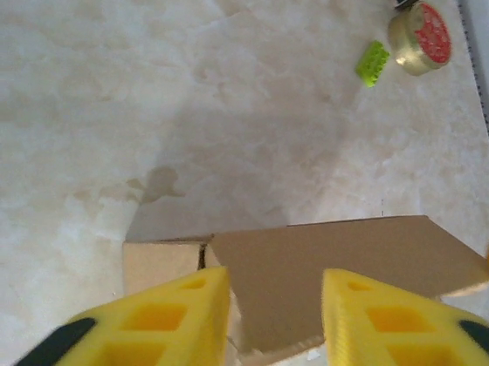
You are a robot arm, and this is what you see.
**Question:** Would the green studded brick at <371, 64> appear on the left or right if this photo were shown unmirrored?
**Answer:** right

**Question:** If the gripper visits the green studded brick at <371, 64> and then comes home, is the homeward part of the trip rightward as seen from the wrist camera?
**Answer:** no

